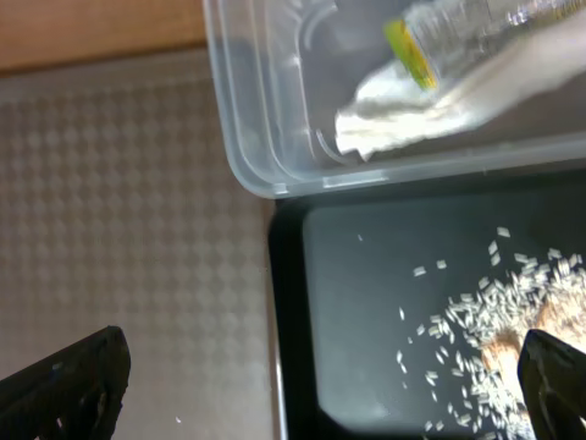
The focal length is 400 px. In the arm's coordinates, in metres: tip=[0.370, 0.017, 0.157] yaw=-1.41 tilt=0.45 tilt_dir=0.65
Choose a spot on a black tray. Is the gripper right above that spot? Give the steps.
Black tray: at (353, 238)
Going straight down, the gripper lands at: (376, 264)
Error right in the picture ≈ -0.015 m
Error up in the picture ≈ 0.017 m
Picture right, in the arm's axes = (cos(yaw), sin(yaw)) = (cos(-1.41), sin(-1.41)) = (0.160, -0.987)
Picture up, in the arm's axes = (-sin(yaw), cos(yaw)) = (0.987, 0.160)
Move = error right · picture right + error up · picture up = -0.015 · (0.160, -0.987) + 0.017 · (0.987, 0.160) = (0.014, 0.018) m
New position = tip + move = (0.370, 0.017) + (0.014, 0.018) = (0.384, 0.035) m
Length of the move = √(0.014² + 0.018²) = 0.023 m
Lined up (within 0.02 m)? 0.023 ≥ 0.02, so no
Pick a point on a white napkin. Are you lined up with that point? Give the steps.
White napkin: at (397, 115)
Going straight down, the gripper lands at: (376, 264)
Error right in the picture ≈ 0.013 m
Error up in the picture ≈ 0.089 m
Picture right, in the arm's axes = (cos(yaw), sin(yaw)) = (cos(-1.41), sin(-1.41)) = (0.160, -0.987)
Picture up, in the arm's axes = (-sin(yaw), cos(yaw)) = (0.987, 0.160)
Move = error right · picture right + error up · picture up = 0.013 · (0.160, -0.987) + 0.089 · (0.987, 0.160) = (0.090, 0.001) m
New position = tip + move = (0.370, 0.017) + (0.090, 0.001) = (0.460, 0.018) m
Length of the move = √(0.090² + 0.001²) = 0.090 m
Lined up (within 0.02 m)? 0.090 ≥ 0.02, so no
